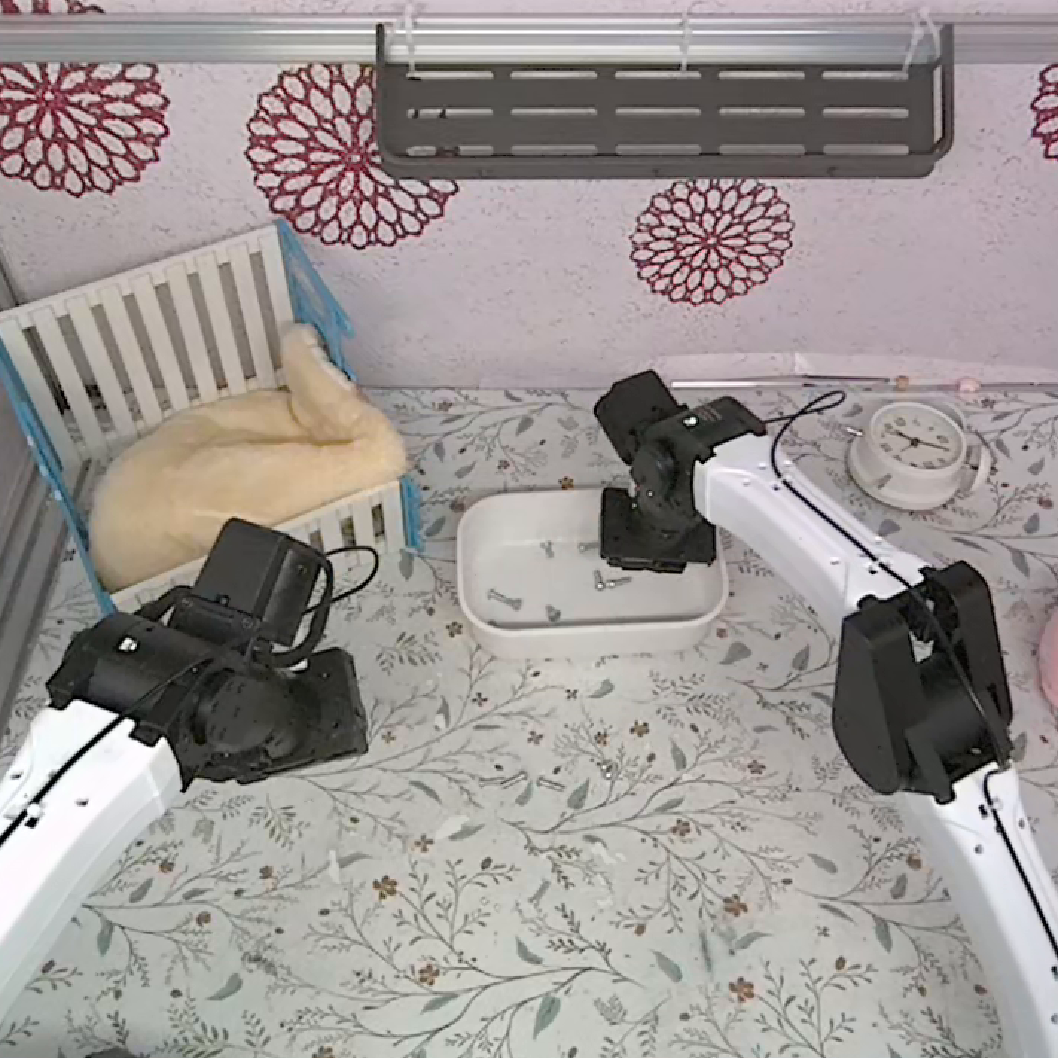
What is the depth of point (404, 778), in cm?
95.0
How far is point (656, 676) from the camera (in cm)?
101.3
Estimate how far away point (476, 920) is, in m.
0.872
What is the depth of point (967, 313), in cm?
122.8
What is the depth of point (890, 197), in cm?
111.9
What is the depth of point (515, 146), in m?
0.950
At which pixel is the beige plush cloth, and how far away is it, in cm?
(176, 479), 103.6 cm
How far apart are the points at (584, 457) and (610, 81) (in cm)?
39.1
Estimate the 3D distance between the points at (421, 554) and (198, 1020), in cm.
45.5
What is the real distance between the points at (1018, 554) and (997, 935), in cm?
52.5
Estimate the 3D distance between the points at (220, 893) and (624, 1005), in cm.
32.9
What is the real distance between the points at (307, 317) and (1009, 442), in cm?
75.9
